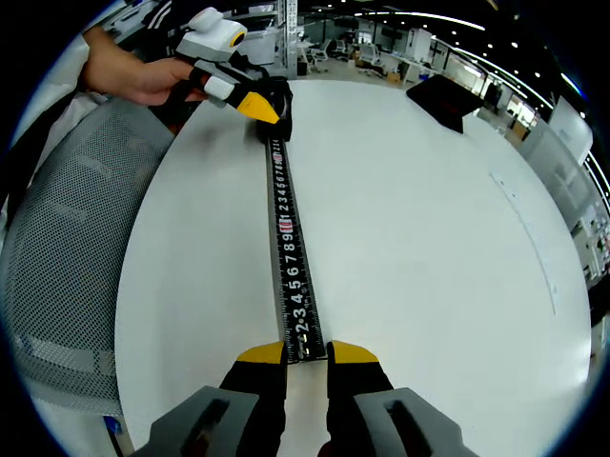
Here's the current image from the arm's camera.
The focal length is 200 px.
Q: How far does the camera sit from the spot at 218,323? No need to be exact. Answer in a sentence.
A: It's about 129 mm away.
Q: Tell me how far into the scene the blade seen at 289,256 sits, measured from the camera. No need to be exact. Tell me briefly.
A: Depth: 152 mm.
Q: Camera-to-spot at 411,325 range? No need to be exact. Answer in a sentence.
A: I'd say 130 mm.
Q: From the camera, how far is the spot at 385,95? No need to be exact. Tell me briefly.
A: 406 mm from the camera.
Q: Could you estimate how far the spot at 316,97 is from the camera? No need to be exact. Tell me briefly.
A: Estimated at 364 mm.
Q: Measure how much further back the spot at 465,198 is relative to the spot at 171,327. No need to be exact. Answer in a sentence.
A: Depth difference is 76 mm.
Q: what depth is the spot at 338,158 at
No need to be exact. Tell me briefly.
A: Approximately 231 mm.
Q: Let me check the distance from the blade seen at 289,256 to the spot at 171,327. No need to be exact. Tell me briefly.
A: Close to 114 mm.
